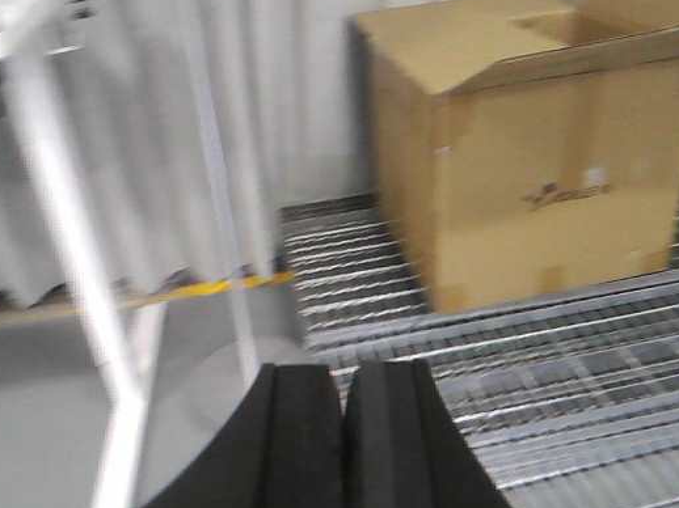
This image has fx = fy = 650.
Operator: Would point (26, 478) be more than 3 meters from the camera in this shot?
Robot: no
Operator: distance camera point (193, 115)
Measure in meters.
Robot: I'd say 1.53 meters.
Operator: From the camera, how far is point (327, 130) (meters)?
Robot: 1.72 meters.
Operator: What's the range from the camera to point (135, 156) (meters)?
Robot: Depth: 1.60 meters.
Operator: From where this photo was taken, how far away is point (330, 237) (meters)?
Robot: 1.56 meters.
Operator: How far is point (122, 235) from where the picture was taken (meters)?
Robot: Roughly 1.65 meters from the viewpoint.
